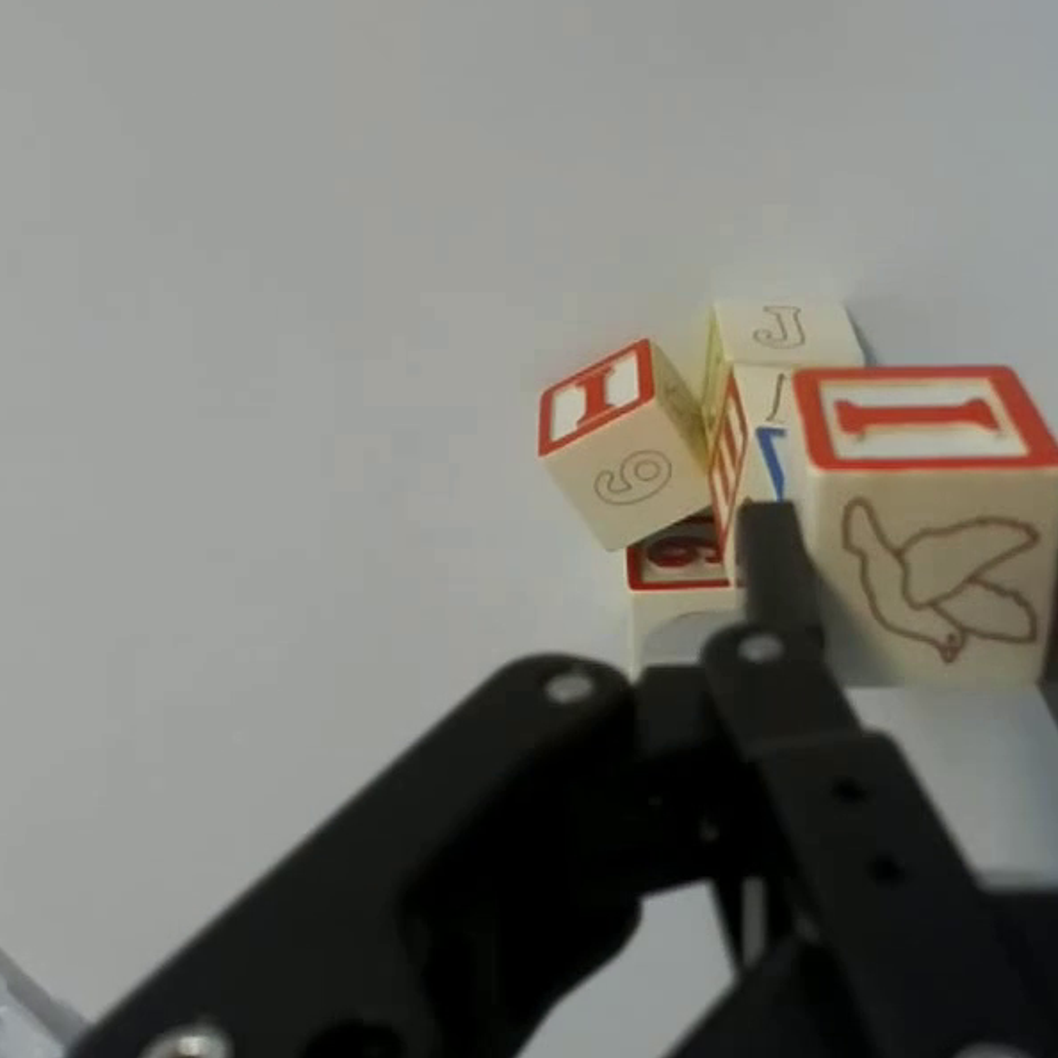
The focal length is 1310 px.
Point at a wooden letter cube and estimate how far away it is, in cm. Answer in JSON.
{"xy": [943, 535], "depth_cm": 15.3}
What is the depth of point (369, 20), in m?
0.26
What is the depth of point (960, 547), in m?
0.15
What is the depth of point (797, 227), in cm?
28.6
